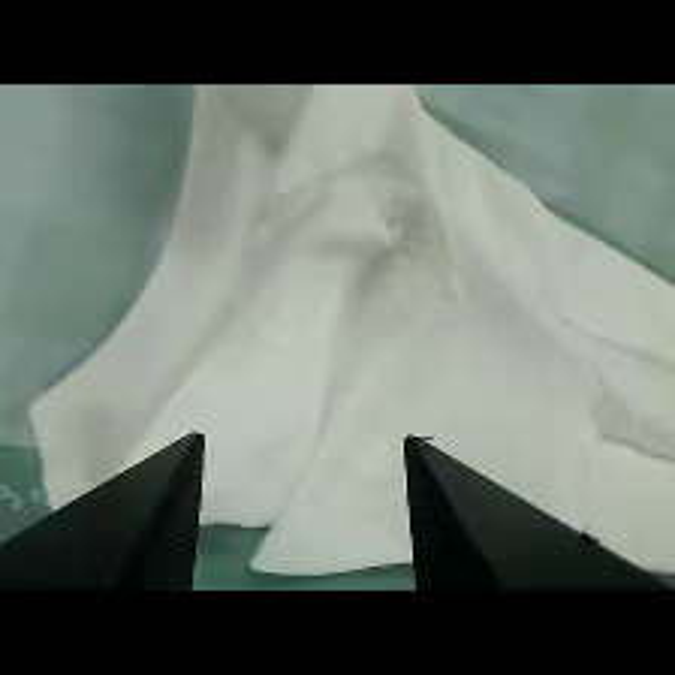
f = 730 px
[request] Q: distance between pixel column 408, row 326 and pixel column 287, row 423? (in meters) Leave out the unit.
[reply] 0.072
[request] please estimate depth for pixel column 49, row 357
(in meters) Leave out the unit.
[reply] 0.247
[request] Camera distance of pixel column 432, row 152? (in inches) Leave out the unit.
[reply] 12.6
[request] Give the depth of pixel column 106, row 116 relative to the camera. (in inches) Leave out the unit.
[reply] 9.6
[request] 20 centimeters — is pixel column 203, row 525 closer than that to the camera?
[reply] nope
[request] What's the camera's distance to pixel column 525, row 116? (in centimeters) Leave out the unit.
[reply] 34.3
